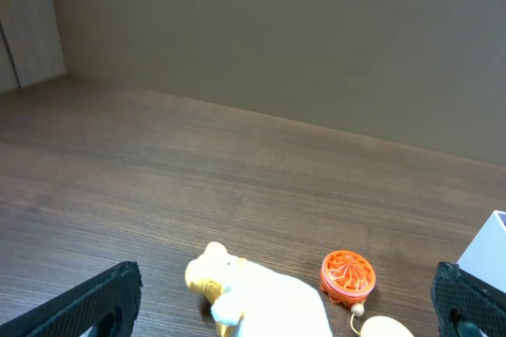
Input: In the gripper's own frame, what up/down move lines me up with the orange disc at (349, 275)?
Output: Down by 0.144 m.
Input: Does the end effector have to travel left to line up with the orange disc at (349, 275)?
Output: No.
